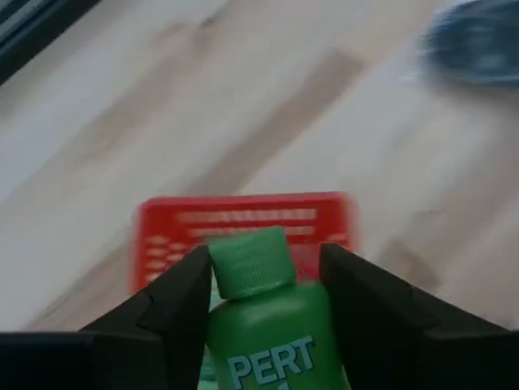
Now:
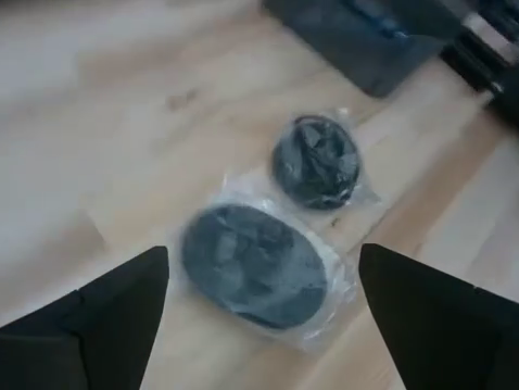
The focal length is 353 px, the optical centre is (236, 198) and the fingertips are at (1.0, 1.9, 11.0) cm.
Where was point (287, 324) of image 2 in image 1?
out of view
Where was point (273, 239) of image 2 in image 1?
out of view
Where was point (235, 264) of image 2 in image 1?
[492, 45]
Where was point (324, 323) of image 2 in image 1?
out of view
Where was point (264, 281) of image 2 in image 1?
out of view
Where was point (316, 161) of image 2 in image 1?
out of view
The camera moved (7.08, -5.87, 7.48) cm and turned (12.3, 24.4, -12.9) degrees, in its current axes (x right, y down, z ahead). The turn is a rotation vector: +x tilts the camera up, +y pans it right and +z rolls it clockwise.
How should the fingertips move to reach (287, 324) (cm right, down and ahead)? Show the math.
Match in image 1: out of view, so can't triangulate
Depth by eye ≈ 21.8 cm
Right of the camera = (x - centre x) × depth / focal length = (287 - 236) × 21.8 / 353 = 3.1 cm
Down from the camera = (y - centre y) × depth / focal length = (324 - 198) × 21.8 / 353 = 7.8 cm
From the fingertips = (right, down, depth) - fingertips = (3.1, 7.8, 21.8) - (1.0, 1.9, 11.0) = (2.1, 5.9, 10.8) cm
Between the fingers? no
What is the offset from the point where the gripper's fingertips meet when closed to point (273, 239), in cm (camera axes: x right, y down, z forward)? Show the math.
Match in image 1: out of view, so can't triangulate
Depth by eye ≈ 24.6 cm
Right of the camera = (x - centre x) × depth / focal length = (273 - 236) × 24.6 / 353 = 2.6 cm
Down from the camera = (y - centre y) × depth / focal length = (239 - 198) × 24.6 / 353 = 2.9 cm
From the fingertips = (right, down, depth) - fingertips = (2.6, 2.9, 24.6) - (1.0, 1.9, 11.0) = (1.6, 1.0, 13.6) cm
Between the fingers? no
